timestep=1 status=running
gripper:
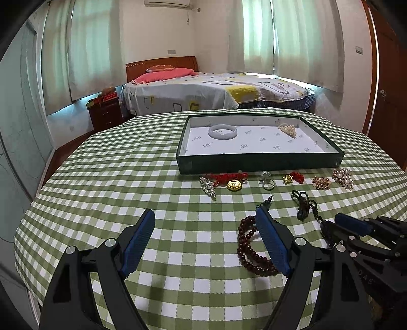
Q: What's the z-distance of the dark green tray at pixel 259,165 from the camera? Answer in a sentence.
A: The photo places the dark green tray at pixel 259,165 at a depth of 23.9 cm.
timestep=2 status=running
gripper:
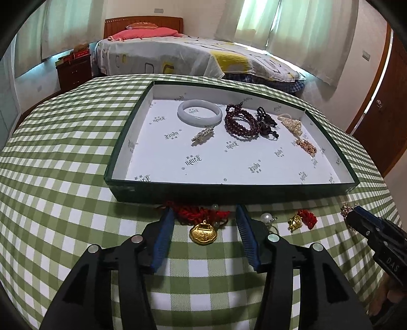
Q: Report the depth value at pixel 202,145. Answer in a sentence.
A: Judging by eye, pixel 202,145 is 18.6 cm from the camera.
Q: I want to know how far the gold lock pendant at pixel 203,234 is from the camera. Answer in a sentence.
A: Judging by eye, the gold lock pendant at pixel 203,234 is 11.5 cm from the camera.
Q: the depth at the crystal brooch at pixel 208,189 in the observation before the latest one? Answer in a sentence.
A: Relative to the camera, the crystal brooch at pixel 208,189 in the observation before the latest one sits at a depth of 21.5 cm.
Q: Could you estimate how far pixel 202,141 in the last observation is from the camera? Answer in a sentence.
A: From the lens, pixel 202,141 in the last observation is about 19.1 cm away.
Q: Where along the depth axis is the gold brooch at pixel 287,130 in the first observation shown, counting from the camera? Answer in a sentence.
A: The depth of the gold brooch at pixel 287,130 in the first observation shown is 35.6 cm.
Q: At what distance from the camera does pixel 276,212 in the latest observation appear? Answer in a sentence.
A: The camera sees pixel 276,212 in the latest observation at a depth of 14.5 cm.
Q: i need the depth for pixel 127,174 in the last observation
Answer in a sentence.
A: The photo places pixel 127,174 in the last observation at a depth of 14.0 cm.
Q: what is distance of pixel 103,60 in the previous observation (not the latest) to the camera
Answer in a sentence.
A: The distance from the camera to pixel 103,60 in the previous observation (not the latest) comes out to 145.7 cm.
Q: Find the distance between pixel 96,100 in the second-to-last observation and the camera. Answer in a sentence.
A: In camera coordinates, pixel 96,100 in the second-to-last observation has a depth of 152.5 cm.
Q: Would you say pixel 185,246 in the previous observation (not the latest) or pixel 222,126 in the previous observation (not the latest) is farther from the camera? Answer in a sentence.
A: Of pixel 185,246 in the previous observation (not the latest) and pixel 222,126 in the previous observation (not the latest), the more distant from the viewpoint is pixel 222,126 in the previous observation (not the latest).
